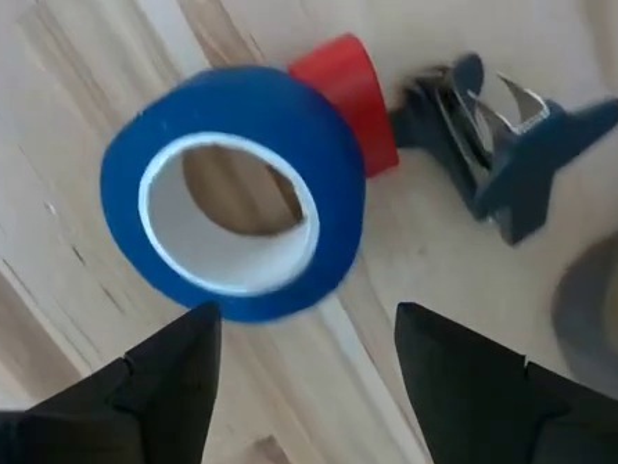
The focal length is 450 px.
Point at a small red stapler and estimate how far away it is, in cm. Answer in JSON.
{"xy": [352, 97], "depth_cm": 11.4}
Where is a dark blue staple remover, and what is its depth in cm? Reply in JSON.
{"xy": [505, 139], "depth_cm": 9.9}
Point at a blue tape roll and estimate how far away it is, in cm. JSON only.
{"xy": [230, 195], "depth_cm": 14.0}
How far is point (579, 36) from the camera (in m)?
0.136
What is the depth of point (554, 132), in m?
0.096
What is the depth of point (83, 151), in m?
0.133
